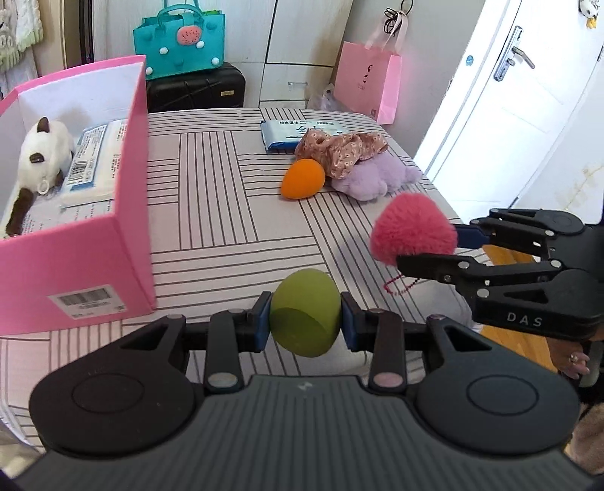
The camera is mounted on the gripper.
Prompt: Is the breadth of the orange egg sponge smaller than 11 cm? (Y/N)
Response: Y

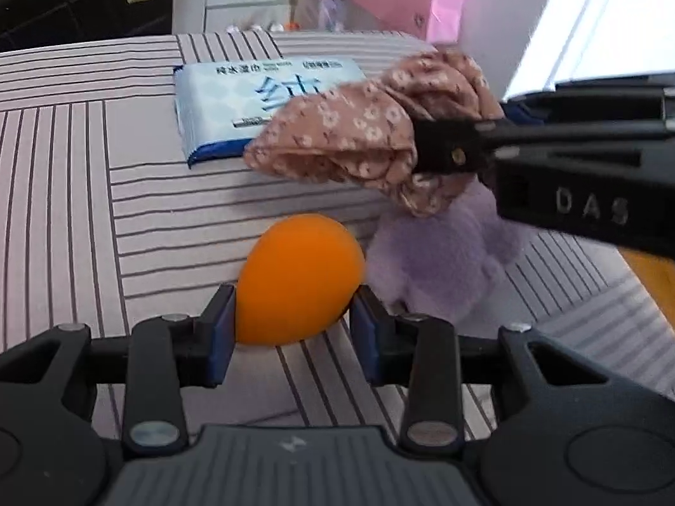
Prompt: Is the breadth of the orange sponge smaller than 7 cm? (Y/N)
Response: Y

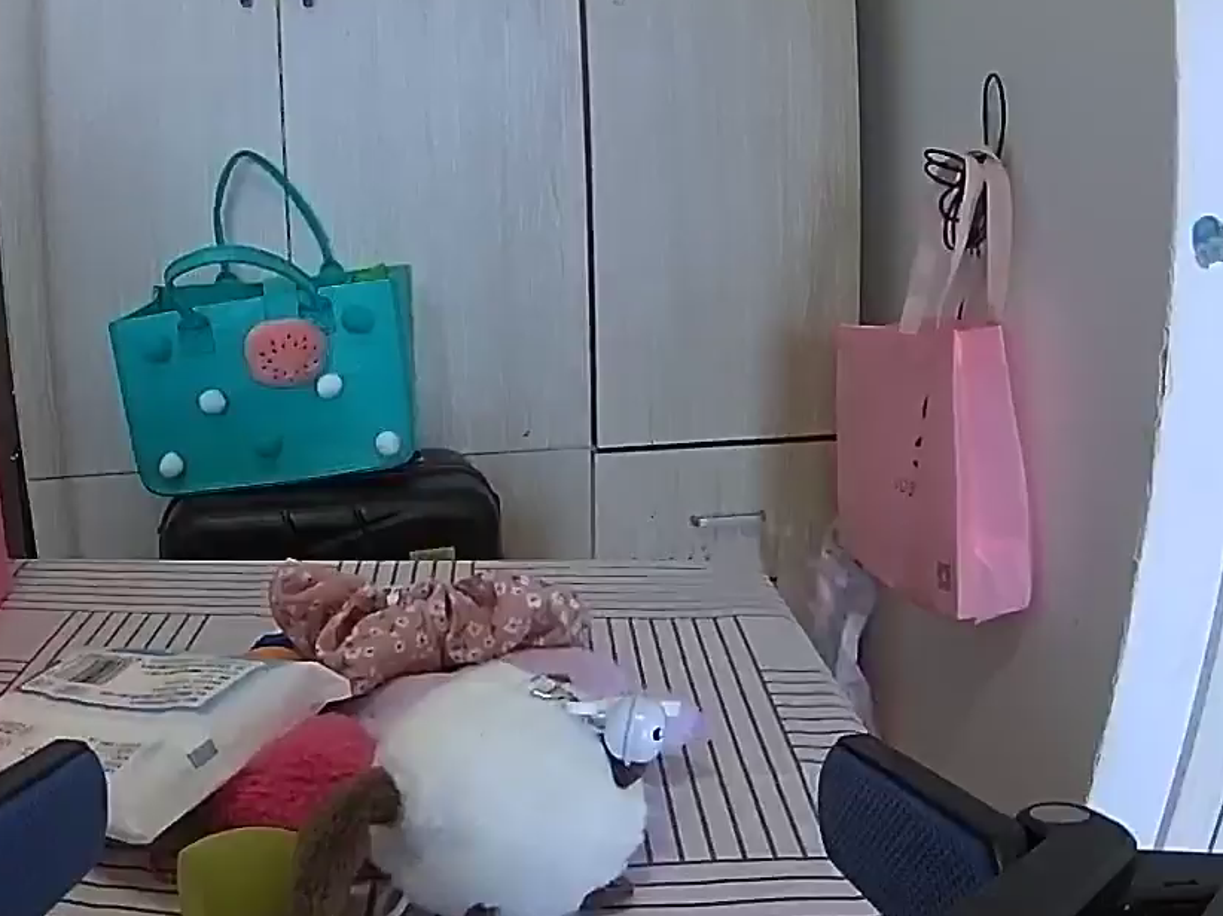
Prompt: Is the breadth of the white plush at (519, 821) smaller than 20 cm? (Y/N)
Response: Y

